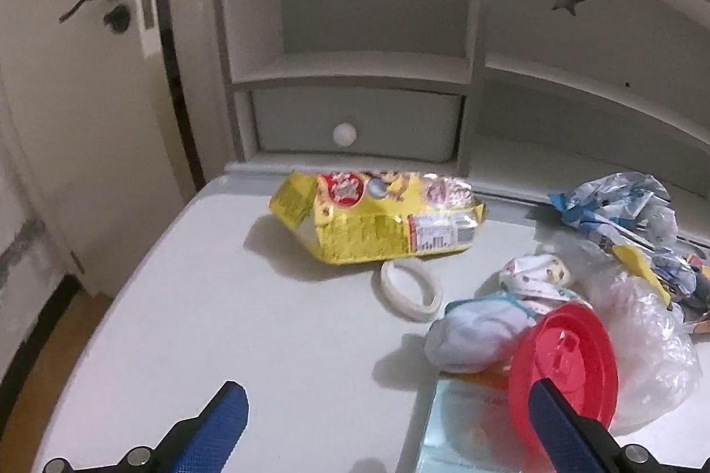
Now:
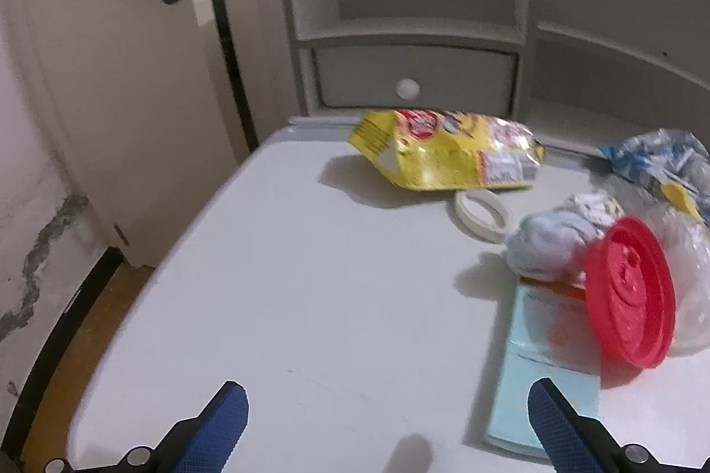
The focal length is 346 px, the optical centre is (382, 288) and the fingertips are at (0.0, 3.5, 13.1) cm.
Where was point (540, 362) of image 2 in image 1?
[456, 465]
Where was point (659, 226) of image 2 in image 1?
[606, 295]
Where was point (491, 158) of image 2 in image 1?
[422, 222]
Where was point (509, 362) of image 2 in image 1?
[421, 466]
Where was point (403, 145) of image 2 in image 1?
[323, 216]
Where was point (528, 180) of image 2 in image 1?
[465, 243]
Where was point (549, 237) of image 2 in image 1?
[469, 334]
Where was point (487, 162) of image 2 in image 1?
[417, 227]
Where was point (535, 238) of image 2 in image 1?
[453, 337]
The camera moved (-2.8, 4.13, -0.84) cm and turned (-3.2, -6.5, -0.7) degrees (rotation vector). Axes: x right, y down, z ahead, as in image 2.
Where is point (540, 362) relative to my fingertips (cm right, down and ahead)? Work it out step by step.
Same point in image 1: (456, 465)
Lens distortion: too large to triangulate
Estimated depth: about 16.1 cm
Right of the camera: about 8.1 cm
Down from the camera: about 3.8 cm
From the fingertips = (right, down, depth) - fingertips = (8.1, 3.8, 16.1) - (0.0, 3.5, 13.1) = (8.1, 0.3, 3.0) cm
If I closed now, would that point be between the fingertips? no
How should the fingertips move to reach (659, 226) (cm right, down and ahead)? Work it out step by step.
Same point in image 1: (606, 295)
Lens distortion: too large to triangulate
Estimated depth: about 18.8 cm
Right of the camera: about 20.0 cm
Down from the camera: about -4.5 cm
From the fingertips = (right, down, depth) - fingertips = (20.0, -4.5, 18.8) - (0.0, 3.5, 13.1) = (20.0, -8.0, 5.7) cm
If I closed now, would that point be between the fingertips? no
